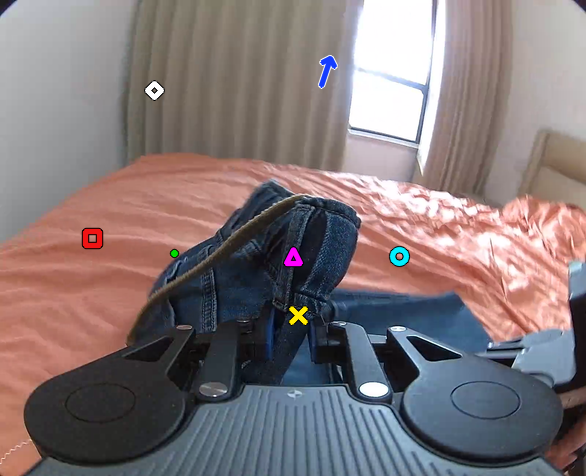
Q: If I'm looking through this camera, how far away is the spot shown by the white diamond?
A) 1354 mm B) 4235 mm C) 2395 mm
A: A
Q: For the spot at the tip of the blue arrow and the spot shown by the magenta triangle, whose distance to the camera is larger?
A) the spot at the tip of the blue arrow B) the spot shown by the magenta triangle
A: A
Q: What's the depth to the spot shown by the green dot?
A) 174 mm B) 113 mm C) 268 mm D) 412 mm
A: D
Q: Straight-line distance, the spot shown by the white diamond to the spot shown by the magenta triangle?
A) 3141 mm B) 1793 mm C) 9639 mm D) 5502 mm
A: B
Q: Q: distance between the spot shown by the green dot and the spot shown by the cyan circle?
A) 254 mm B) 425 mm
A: B
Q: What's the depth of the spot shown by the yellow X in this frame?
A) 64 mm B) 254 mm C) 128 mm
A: C
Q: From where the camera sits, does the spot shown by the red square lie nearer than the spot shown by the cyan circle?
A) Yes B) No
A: A
